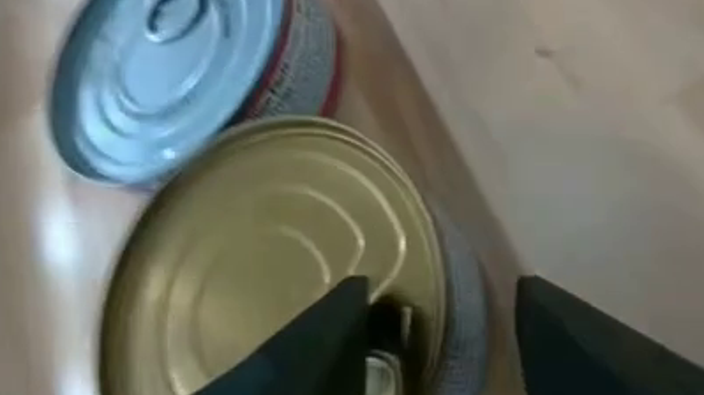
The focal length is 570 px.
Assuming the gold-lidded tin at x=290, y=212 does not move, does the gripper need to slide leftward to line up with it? yes
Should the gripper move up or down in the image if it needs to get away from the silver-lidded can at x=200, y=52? down
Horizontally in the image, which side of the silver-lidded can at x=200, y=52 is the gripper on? right
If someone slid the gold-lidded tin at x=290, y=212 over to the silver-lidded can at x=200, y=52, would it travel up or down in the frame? up
